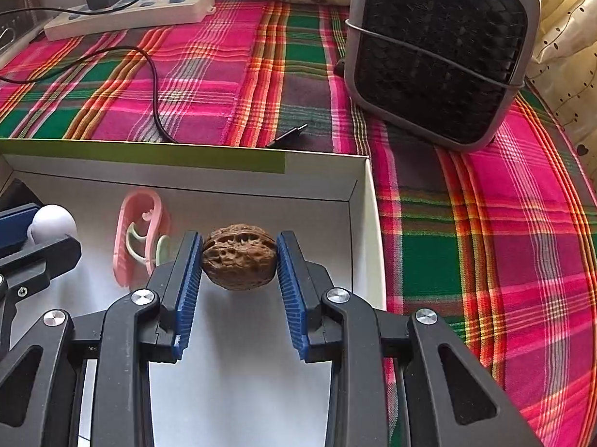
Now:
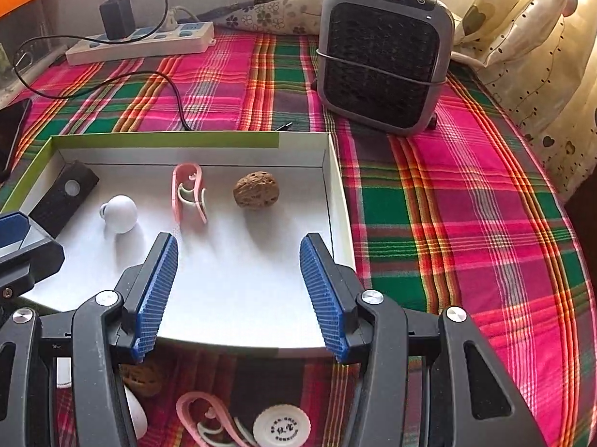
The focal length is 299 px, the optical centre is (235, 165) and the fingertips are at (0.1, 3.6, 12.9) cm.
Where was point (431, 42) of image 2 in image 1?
[516, 26]
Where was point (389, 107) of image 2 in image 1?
[444, 111]
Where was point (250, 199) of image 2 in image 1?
[230, 276]
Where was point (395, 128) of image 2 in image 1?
[451, 143]
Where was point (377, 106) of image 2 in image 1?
[428, 108]
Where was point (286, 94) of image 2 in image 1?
[301, 79]
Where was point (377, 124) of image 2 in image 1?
[427, 133]
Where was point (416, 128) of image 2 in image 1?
[478, 144]
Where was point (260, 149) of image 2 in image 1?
[257, 174]
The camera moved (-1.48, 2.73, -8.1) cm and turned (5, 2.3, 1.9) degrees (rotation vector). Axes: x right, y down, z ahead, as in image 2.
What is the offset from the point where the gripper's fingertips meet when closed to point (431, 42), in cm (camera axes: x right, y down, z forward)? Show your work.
Same point in image 1: (516, 26)
Lens distortion: too large to triangulate
Depth by eye ≈ 17.7 cm
Right of the camera ≈ 14.9 cm
Down from the camera ≈ -9.3 cm
From the fingertips = (right, down, depth) − fingertips = (14.9, -9.3, 17.7) − (0.1, 3.6, 12.9) = (14.8, -12.9, 4.8) cm
Between the fingers? no
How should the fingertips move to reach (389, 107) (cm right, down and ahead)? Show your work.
Same point in image 1: (444, 111)
Lens distortion: too large to triangulate
Depth by eye ≈ 23.2 cm
Right of the camera ≈ 13.3 cm
Down from the camera ≈ -5.0 cm
From the fingertips = (right, down, depth) − fingertips = (13.3, -5.0, 23.2) − (0.1, 3.6, 12.9) = (13.2, -8.6, 10.3) cm
Between the fingers? no
